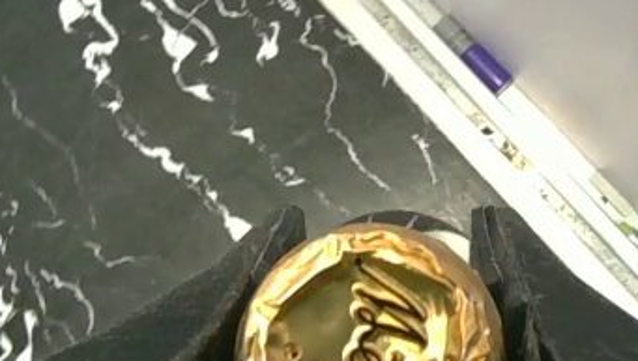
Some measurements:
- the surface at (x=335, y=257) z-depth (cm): 10.1
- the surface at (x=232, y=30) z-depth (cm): 43.9
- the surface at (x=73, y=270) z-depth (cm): 42.9
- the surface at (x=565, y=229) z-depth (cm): 39.7
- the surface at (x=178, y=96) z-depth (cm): 43.7
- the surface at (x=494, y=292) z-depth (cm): 10.6
